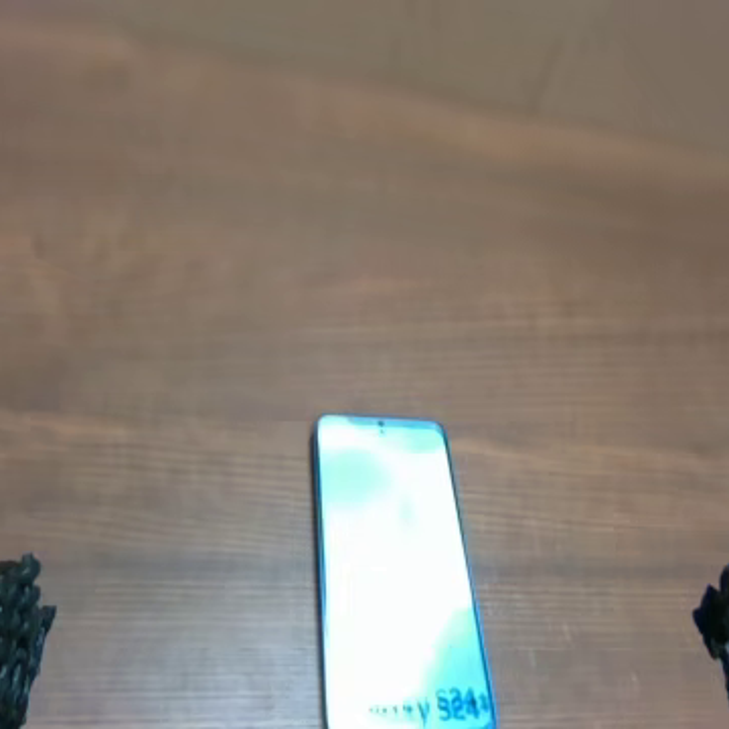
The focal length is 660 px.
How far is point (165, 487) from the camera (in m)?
0.319
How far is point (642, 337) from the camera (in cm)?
47.6
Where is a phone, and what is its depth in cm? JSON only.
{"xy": [406, 667], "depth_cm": 29.4}
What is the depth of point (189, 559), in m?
0.301
